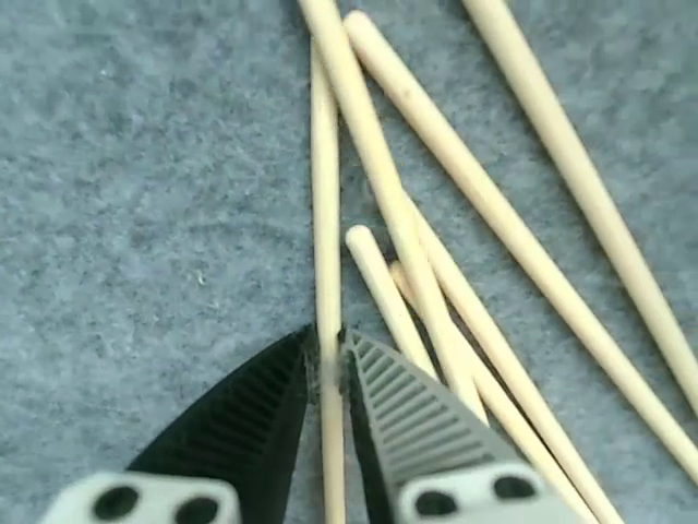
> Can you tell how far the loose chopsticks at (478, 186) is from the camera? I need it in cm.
Estimated at 9.8 centimetres.
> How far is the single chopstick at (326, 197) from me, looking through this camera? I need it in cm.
I'd say 10.0 centimetres.
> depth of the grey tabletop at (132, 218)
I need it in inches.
4.1 inches from the camera.
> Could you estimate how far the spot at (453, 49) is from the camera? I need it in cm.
Roughly 9.0 centimetres from the viewpoint.
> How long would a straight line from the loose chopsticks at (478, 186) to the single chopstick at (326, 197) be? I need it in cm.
Somewhere around 3.0 centimetres.
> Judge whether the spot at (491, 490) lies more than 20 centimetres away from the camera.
no
